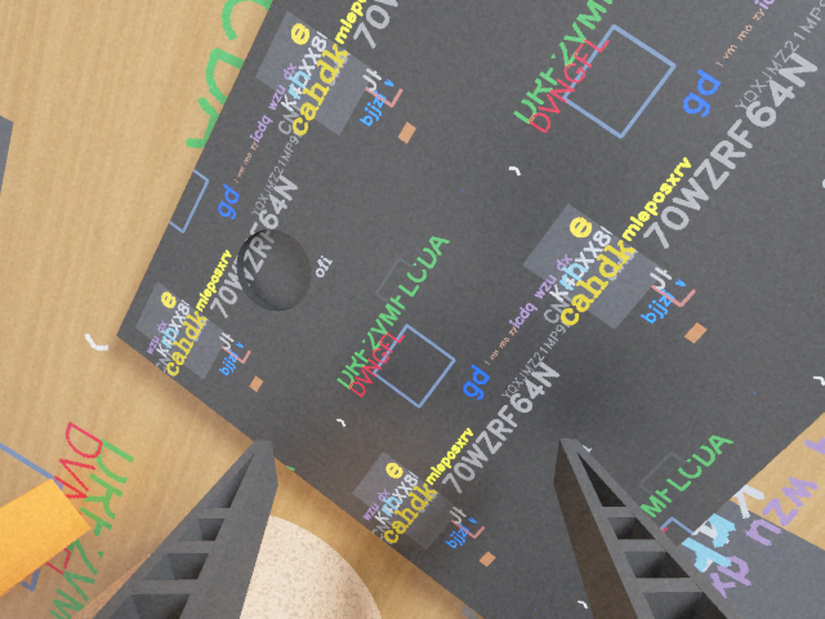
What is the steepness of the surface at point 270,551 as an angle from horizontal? About 86 degrees.
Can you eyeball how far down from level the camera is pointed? About 71 degrees.
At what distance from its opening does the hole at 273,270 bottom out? About 4 mm.
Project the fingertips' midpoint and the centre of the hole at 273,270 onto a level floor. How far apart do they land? About 70 mm.
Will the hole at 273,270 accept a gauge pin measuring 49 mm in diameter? No.
